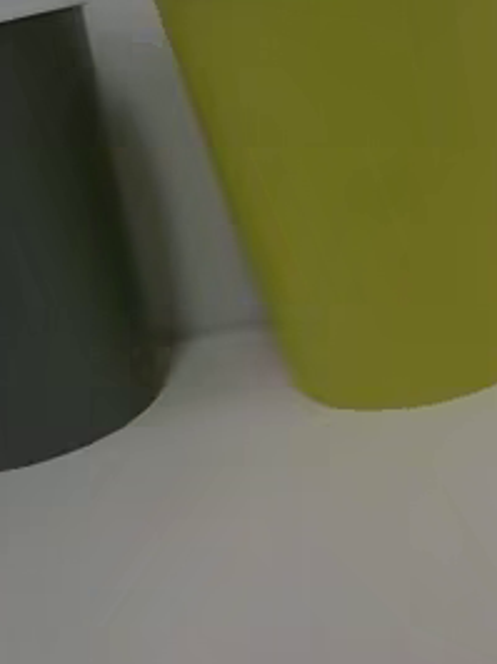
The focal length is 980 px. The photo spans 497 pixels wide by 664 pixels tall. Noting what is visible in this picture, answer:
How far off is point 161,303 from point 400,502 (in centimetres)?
33.6

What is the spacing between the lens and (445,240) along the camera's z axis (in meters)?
0.485

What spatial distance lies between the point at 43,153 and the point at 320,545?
0.258m

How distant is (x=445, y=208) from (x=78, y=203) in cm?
20.5

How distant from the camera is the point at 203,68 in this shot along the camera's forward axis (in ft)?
1.591

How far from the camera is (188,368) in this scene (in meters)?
0.667

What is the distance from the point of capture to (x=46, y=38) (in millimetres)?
531

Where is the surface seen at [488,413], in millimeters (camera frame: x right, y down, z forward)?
(123, 42, 495)

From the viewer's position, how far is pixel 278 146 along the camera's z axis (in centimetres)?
47.6

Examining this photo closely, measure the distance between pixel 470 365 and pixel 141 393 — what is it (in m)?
0.210

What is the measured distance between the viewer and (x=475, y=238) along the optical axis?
0.489m

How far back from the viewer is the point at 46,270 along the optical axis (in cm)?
55.3

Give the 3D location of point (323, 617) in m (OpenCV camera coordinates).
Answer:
(0.029, 0.110, 0.367)

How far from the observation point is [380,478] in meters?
0.458

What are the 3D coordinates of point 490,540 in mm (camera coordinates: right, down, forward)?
(99, 85, 387)

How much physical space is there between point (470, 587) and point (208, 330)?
1.307ft

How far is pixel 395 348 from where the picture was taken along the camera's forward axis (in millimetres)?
511

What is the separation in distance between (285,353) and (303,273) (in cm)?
7.4
